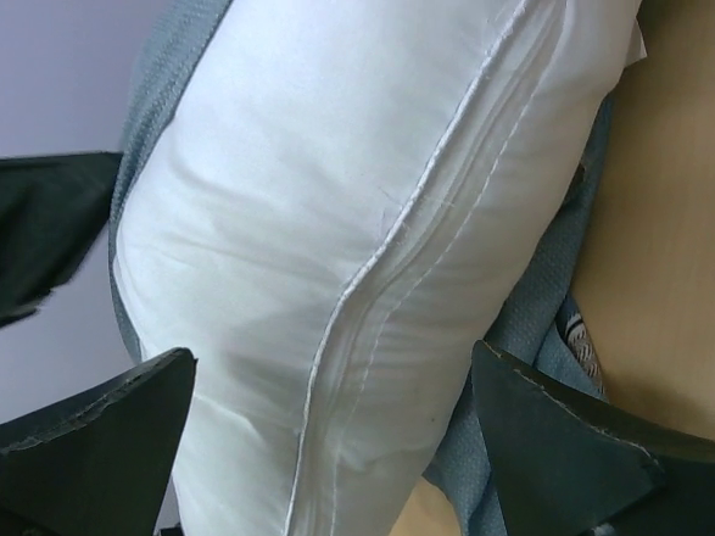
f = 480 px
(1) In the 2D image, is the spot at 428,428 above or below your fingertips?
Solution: below
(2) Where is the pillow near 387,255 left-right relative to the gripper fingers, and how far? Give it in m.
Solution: right 0.018 meters
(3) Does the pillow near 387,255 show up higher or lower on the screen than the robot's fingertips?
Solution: higher
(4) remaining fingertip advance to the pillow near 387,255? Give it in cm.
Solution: around 2.5 centimeters
